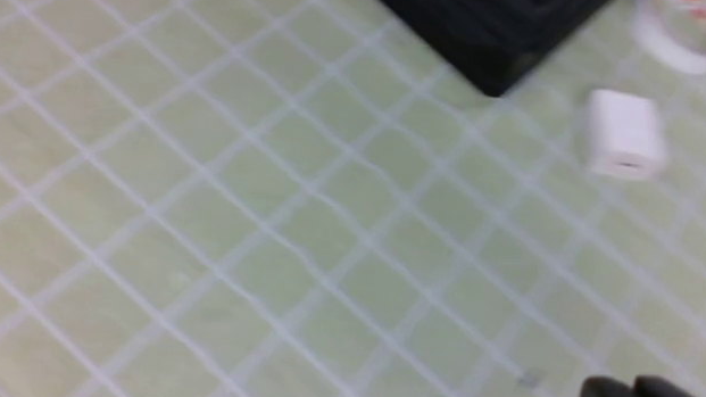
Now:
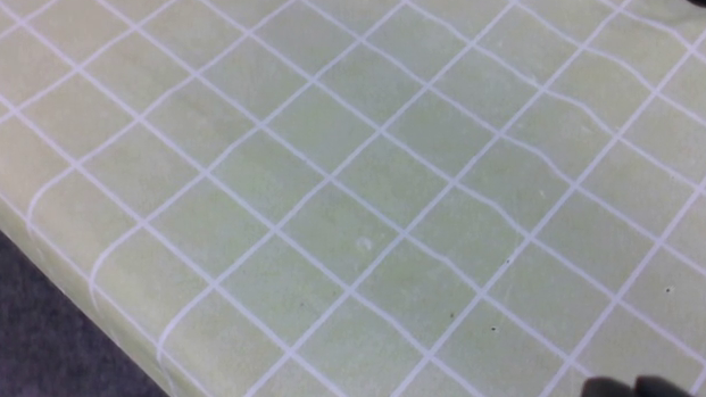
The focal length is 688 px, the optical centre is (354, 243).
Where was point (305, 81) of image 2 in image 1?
[134, 114]
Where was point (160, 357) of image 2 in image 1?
out of view
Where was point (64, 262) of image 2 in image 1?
out of view
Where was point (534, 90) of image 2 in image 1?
[342, 152]
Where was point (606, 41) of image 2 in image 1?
[405, 116]
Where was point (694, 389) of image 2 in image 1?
out of view
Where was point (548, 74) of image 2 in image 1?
[355, 139]
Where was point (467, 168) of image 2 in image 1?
[279, 216]
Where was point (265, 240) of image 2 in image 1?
[83, 267]
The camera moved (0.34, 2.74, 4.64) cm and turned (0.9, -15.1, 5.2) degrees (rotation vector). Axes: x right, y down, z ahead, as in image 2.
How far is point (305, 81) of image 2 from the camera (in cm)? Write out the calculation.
Same point in image 1: (134, 114)
Lens distortion: small
Corrected for the turn = (134, 114) rotated by (-0.9, 15.1, -5.2) degrees = (313, 143)
Disparity in y = 143 - 81 = 62 px
Pixels from centre = 143 - 243 = -100 px
Depth = (focal length * move down - pixels from centre * move ahead) / disparity = (688 * 2.74 - (-100) * 4.64) / 62 = (1885.12 - (-464)) / 62 = 2349.12 / 62 = 37.9 cm
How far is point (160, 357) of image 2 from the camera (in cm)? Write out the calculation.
Same point in image 1: out of view, so can't triangulate
Depth ~ 31.2 cm
